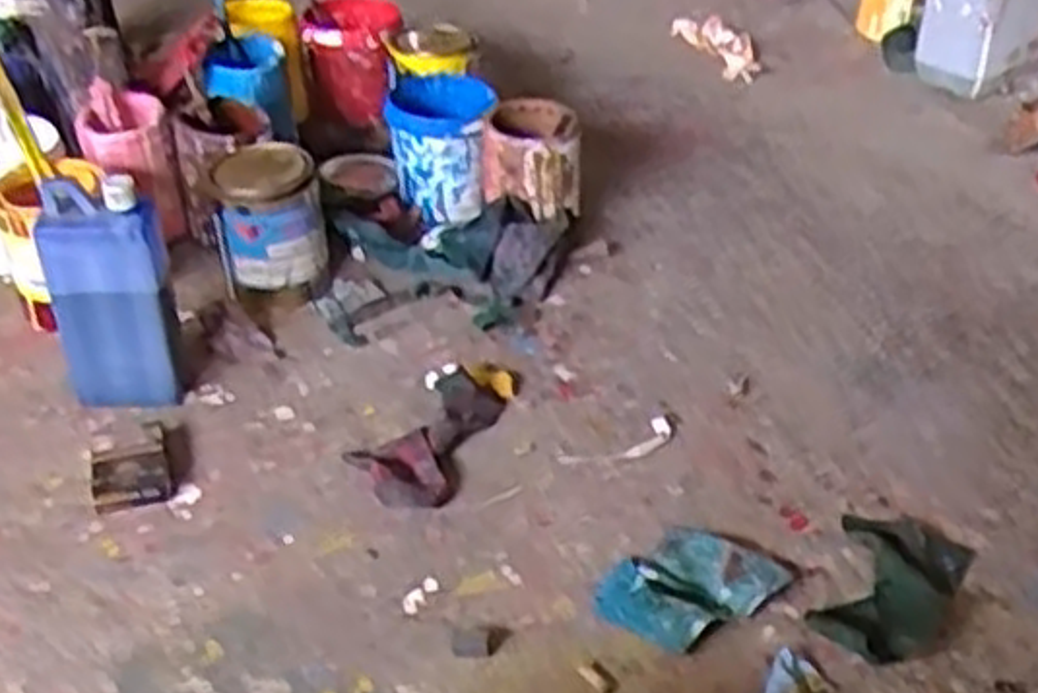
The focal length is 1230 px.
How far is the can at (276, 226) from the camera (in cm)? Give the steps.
Edges: (270, 141), (271, 293)
Physical size: about 15.5 cm
Apparent size = sqrt((271 - 270)^2 + (293 - 141)^2) = 152 px
Distance = focal length * physical size / apparent size = 1230 * 15.5 / 152 = 125.4 cm
